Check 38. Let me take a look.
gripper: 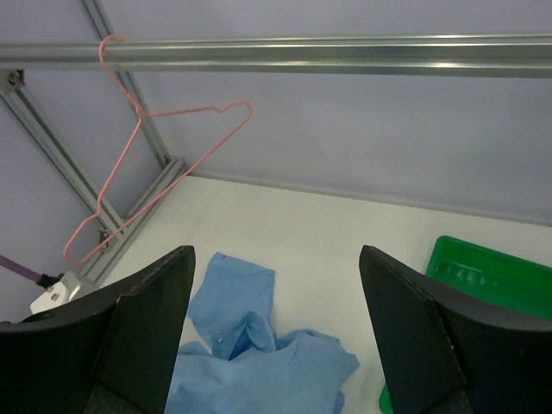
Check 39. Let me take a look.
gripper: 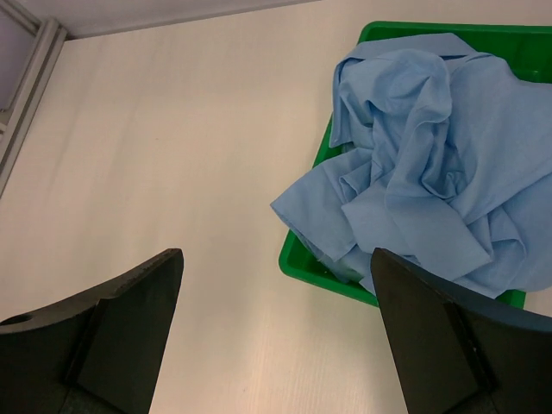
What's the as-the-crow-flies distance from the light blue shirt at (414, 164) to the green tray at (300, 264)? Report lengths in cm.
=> 18.0 cm or so.
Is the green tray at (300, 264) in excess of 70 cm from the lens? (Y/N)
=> N
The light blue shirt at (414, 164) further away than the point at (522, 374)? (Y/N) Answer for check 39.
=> Y
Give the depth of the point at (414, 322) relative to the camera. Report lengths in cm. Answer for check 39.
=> Roughly 10.4 cm.
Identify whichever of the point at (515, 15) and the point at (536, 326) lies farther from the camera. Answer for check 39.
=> Farther: the point at (515, 15)
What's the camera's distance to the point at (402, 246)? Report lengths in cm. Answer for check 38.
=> It's about 75.8 cm away.
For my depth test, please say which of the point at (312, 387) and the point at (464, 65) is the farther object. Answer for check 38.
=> The point at (312, 387), it's more distant.
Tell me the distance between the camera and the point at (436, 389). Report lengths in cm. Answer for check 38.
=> Roughly 8.1 cm.
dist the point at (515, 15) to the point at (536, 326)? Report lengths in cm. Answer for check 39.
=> roughly 57.4 cm
